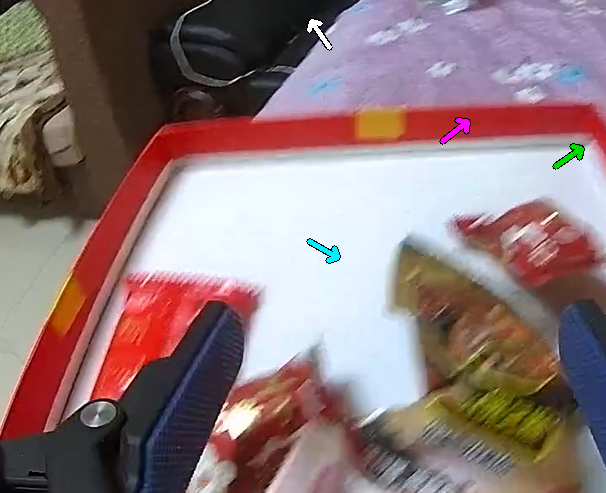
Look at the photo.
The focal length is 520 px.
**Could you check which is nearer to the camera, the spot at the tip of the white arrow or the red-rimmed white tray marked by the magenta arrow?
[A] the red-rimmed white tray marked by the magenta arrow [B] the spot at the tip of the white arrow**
A

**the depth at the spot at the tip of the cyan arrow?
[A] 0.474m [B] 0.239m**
B

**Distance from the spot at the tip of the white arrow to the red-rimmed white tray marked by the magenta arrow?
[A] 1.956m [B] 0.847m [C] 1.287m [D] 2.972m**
C

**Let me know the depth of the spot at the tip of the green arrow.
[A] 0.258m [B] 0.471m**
A

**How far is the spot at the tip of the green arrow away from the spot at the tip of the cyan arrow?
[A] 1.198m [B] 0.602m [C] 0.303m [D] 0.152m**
D

